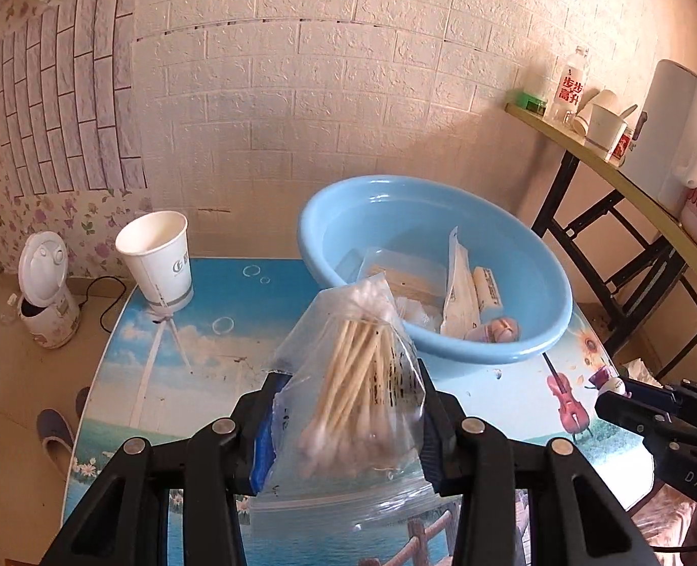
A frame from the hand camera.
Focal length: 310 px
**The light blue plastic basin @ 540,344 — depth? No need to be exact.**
Close to 7in.

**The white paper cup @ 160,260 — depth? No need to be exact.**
Close to 9in.

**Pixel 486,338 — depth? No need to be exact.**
Close to 9in.

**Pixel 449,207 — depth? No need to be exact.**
Close to 14in.

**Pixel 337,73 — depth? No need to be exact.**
Close to 21in.

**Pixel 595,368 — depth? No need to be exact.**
Close to 11in.

